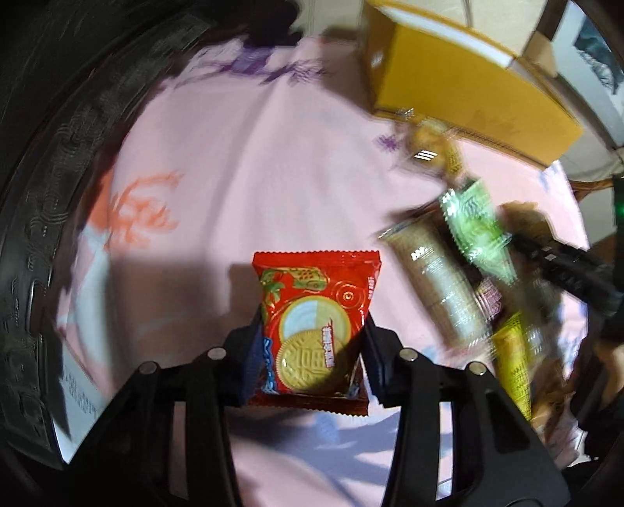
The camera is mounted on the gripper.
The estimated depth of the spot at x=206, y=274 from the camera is 169 mm.
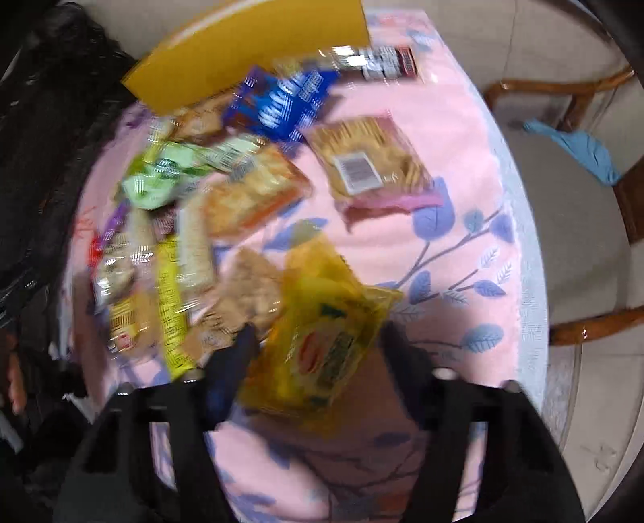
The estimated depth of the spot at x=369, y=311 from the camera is 125 mm.
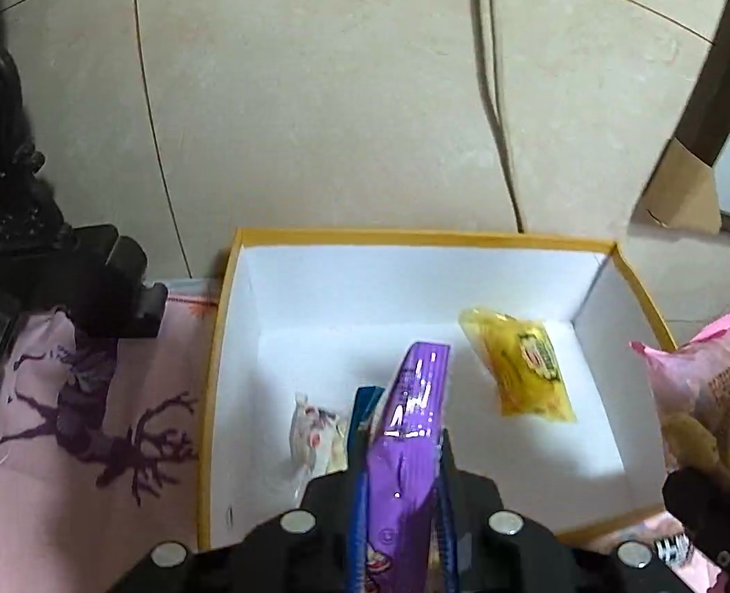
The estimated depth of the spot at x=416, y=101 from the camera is 314 mm.
